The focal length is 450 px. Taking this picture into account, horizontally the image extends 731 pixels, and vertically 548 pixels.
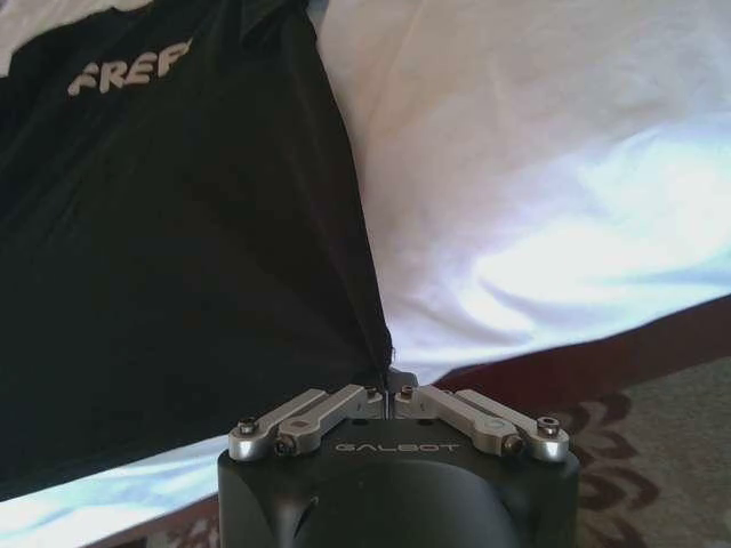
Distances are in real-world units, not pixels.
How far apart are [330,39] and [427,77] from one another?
4.86 inches

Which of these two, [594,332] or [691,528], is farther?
[691,528]

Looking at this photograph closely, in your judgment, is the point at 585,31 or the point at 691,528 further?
the point at 691,528

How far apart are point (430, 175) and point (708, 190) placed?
0.505 ft

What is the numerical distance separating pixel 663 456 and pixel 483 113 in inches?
23.53

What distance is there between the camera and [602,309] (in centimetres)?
27.0

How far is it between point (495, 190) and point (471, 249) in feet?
0.128

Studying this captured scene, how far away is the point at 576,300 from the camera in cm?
26.8

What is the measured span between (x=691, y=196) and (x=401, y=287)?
170 mm

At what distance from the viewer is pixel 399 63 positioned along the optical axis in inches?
13.41

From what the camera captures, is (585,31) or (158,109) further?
(158,109)

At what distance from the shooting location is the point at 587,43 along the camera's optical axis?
0.278 meters

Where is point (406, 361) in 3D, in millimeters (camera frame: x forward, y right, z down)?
(298, 30, 56)

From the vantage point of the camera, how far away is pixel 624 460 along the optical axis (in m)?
0.633

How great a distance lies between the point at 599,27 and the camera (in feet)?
0.914

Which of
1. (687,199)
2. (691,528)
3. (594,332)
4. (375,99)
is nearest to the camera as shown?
(687,199)

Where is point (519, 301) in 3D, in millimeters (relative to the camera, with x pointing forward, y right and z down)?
(272, 97, 15)

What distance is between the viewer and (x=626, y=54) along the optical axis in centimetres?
26.5

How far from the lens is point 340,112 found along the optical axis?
341 mm

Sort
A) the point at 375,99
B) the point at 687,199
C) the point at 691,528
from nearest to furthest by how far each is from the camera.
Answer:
the point at 687,199 < the point at 375,99 < the point at 691,528

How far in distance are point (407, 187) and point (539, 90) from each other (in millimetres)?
102

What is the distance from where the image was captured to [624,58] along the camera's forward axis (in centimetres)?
26.4

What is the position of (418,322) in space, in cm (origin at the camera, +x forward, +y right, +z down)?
(28.7, 3.7, 2.9)
